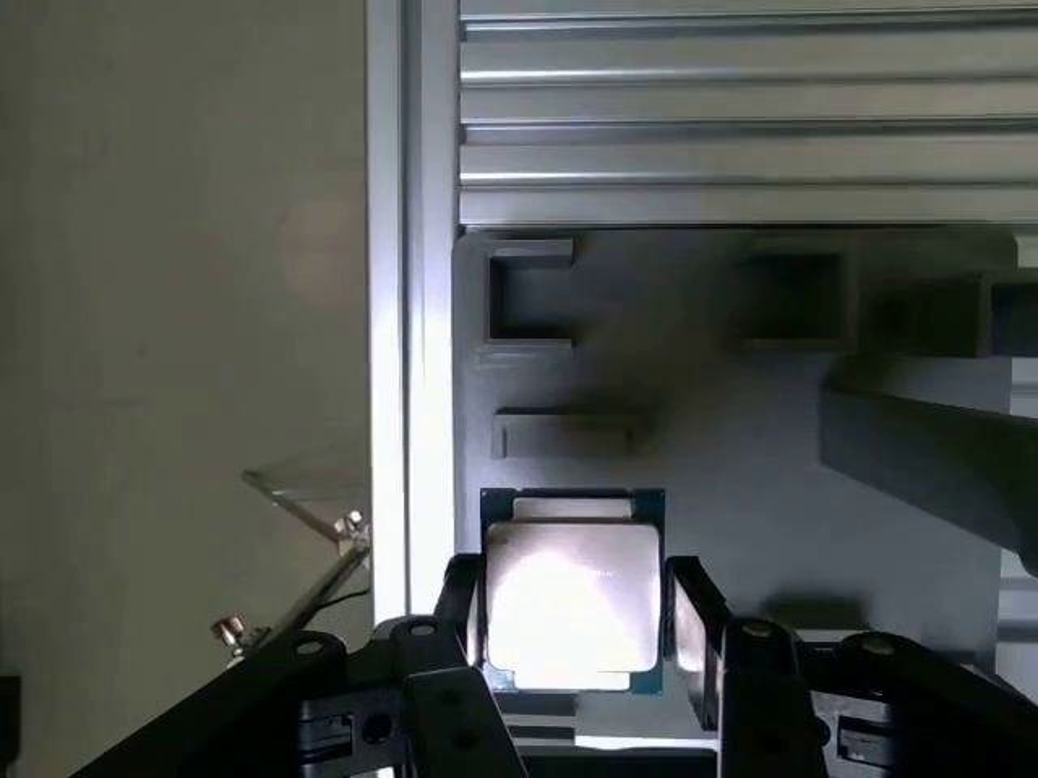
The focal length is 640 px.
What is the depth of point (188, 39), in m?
1.042
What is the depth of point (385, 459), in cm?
26.2
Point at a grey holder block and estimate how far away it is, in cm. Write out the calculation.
Pixel: (524, 436)
Opposite edges: (492, 435), (636, 435)
Apparent size = 636 − 492 = 144 px
Real size ≈ 5.4 cm
Depth = focal length × real size / apparent size = 640 × 5.4 / 144 = 24.0 cm
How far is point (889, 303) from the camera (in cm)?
24.0
